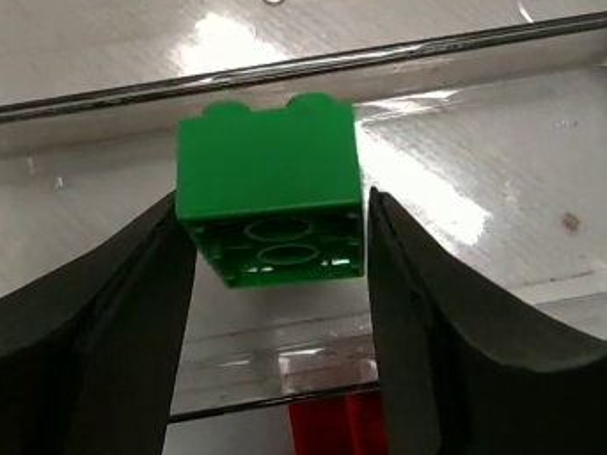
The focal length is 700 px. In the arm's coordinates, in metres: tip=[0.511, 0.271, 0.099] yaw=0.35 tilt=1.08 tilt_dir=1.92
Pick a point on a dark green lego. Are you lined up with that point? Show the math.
Dark green lego: at (268, 166)
Where the gripper would land if it went straight down: (280, 208)
Offset right in the image ~ -0.001 m
Offset up in the image ~ 0.006 m
Image right, in the arm's axes = (cos(yaw), sin(yaw)) = (cos(0.35), sin(0.35)) = (0.939, 0.343)
Image up, in the arm's axes = (-sin(yaw), cos(yaw)) = (-0.343, 0.939)
Move = offset right * image right + offset up * image up = -0.001 * (0.939, 0.343) + 0.006 * (-0.343, 0.939) = (-0.003, 0.005) m
Target = tip + move = (0.511, 0.271) + (-0.003, 0.005) = (0.508, 0.276) m
Distance to move = sqrt((-0.003)**2 + 0.005**2) = 0.006 m
Lined up (within 0.02 m)? 0.006 < 0.02, so yes
